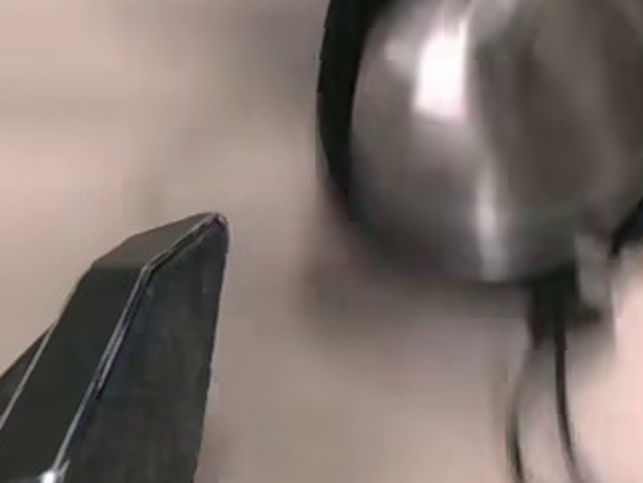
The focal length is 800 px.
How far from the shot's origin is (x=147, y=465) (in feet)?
0.243

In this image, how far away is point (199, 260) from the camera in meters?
0.092

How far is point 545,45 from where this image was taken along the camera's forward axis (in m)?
0.132

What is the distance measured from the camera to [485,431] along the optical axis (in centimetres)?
15.1

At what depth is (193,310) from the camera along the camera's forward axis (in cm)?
9.2

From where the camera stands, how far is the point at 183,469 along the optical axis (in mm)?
85

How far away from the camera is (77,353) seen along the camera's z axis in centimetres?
7.0

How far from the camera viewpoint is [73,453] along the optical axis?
6.3 cm
